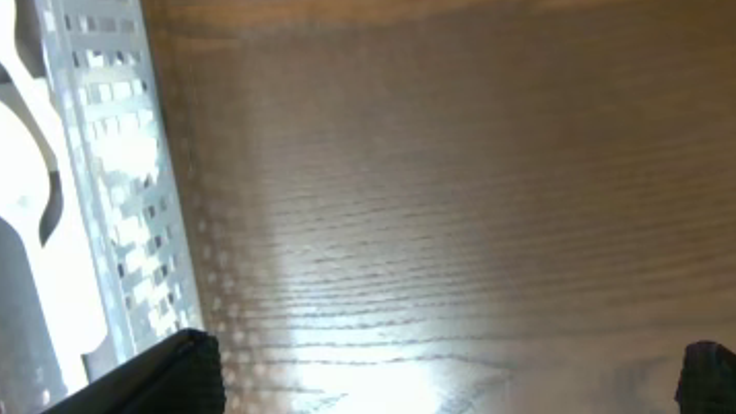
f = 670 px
**Does the end effector have to travel left to line up with the white spoon at 1,153?**
yes

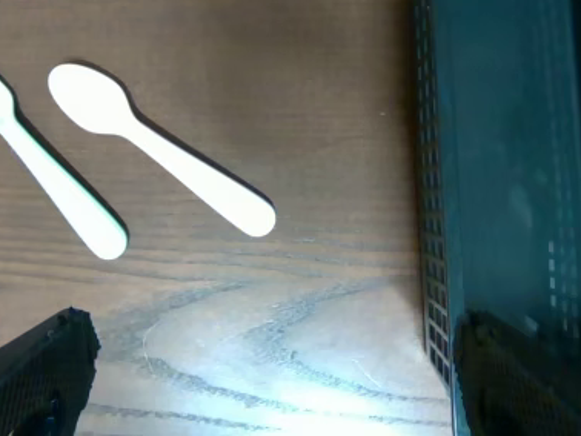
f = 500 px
**Does the end effector have to travel left to line up with the white spoon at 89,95?**
yes

